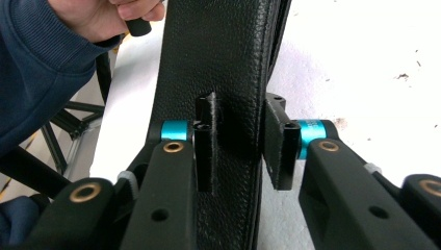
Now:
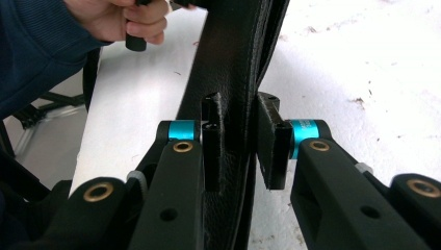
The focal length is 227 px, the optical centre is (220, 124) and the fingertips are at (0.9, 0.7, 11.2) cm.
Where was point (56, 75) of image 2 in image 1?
[66, 88]
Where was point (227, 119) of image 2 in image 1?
[220, 119]
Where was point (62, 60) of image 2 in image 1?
[69, 73]
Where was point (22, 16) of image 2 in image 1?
[21, 33]
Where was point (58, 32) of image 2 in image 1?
[57, 44]
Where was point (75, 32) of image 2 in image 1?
[73, 42]
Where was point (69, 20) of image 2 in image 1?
[63, 29]
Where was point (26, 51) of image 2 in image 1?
[32, 69]
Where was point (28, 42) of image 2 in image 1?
[32, 59]
